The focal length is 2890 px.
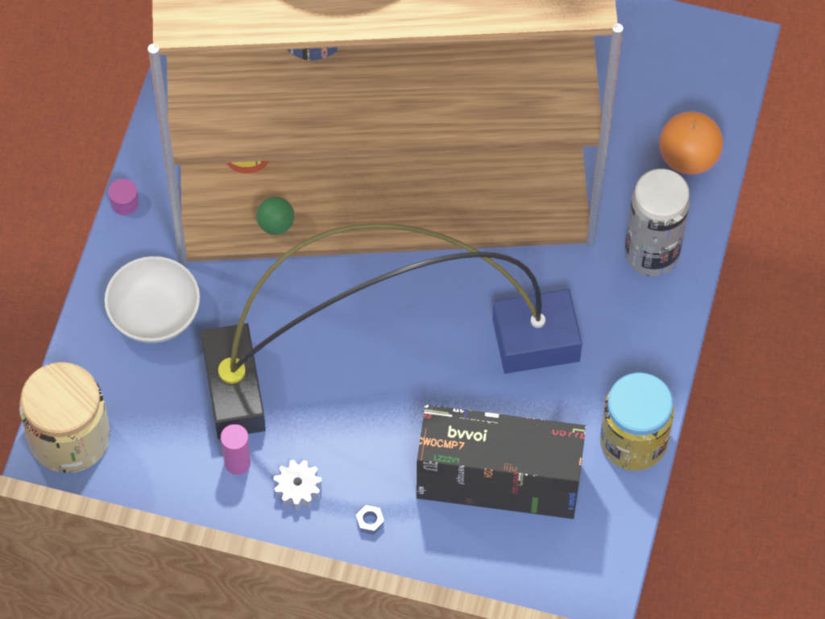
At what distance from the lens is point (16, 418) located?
4.013 m

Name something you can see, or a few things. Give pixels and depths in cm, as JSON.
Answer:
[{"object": "bowl", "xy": [152, 299], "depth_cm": 318.5}, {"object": "ball", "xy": [275, 215], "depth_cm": 317.8}]

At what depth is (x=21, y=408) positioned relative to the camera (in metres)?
3.035

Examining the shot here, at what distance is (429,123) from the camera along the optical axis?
302.8cm

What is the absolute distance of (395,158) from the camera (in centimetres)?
325.8

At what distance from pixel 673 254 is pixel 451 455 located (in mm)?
367

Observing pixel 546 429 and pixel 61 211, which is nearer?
pixel 546 429

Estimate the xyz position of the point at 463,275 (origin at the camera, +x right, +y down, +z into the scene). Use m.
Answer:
(0.057, -0.038, 3.205)

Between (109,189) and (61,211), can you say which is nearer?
(109,189)

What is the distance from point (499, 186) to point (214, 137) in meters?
0.380

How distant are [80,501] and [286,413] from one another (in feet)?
1.294

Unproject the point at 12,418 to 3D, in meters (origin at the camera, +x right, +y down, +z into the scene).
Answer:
(-0.555, 0.152, 4.013)

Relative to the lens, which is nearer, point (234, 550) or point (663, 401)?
point (234, 550)

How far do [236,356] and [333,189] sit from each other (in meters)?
0.259

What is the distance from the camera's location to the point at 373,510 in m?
3.062

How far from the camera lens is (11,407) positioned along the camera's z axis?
4021 millimetres

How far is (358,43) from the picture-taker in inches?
111.32

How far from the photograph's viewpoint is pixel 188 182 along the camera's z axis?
324.3cm
